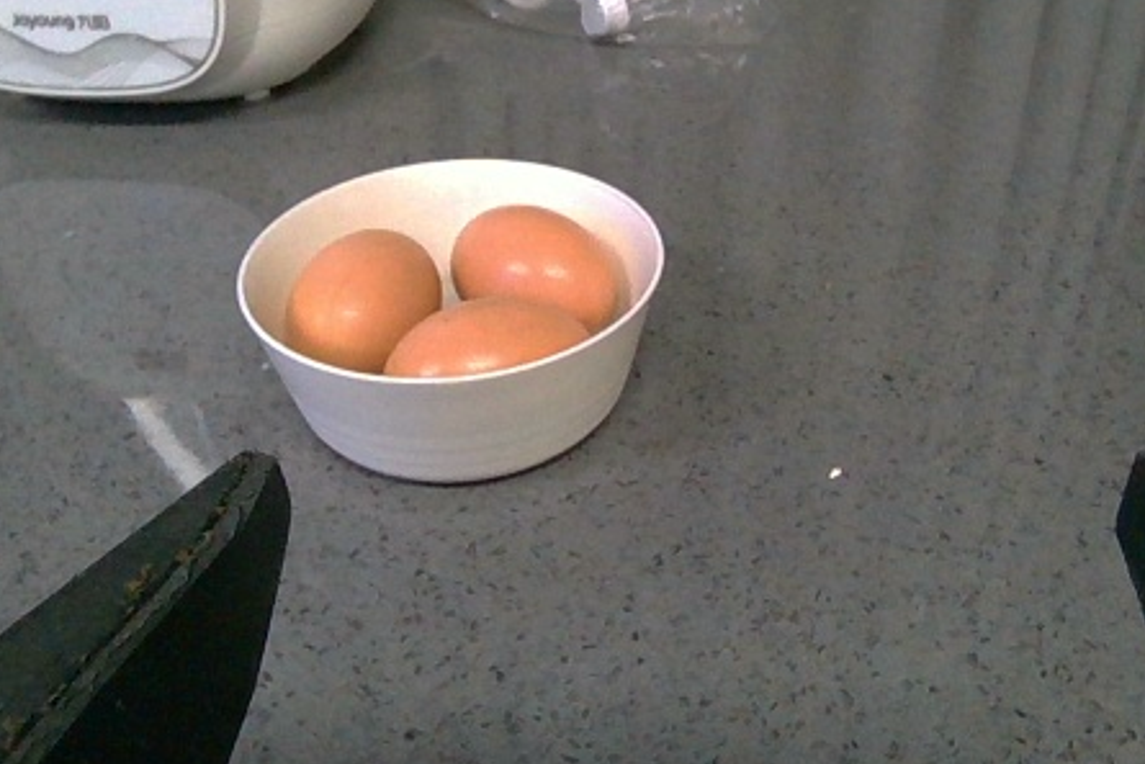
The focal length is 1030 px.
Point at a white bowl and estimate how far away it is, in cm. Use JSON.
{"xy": [441, 430], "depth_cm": 24.8}
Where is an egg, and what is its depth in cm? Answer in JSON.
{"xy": [515, 250], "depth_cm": 29.8}
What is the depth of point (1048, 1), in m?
0.63
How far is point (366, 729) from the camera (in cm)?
21.0
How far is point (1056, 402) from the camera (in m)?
0.30
